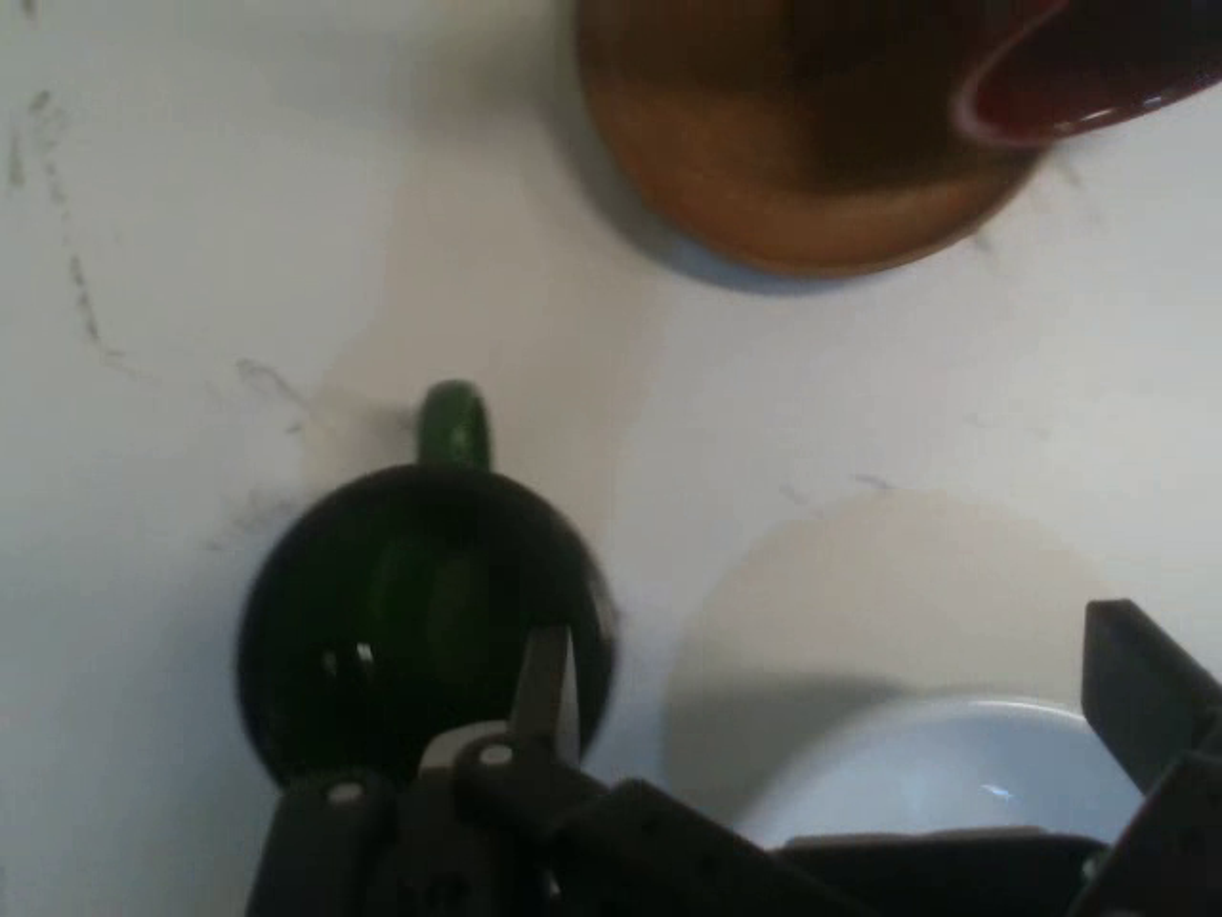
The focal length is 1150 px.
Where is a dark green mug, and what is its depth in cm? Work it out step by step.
Position in the image: (396, 602)
Edge pixels: (244, 619), (584, 549)
Apparent size = √((584 - 244)² + (619 - 549)²) = 347 px
Actual size ≈ 8.8 cm
Depth = focal length · actual size / apparent size = 1150 · 8.8 / 347 = 29.2 cm
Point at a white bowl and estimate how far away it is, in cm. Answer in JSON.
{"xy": [944, 763], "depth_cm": 33.0}
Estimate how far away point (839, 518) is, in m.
0.349
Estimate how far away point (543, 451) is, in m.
0.351
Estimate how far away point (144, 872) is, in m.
0.345
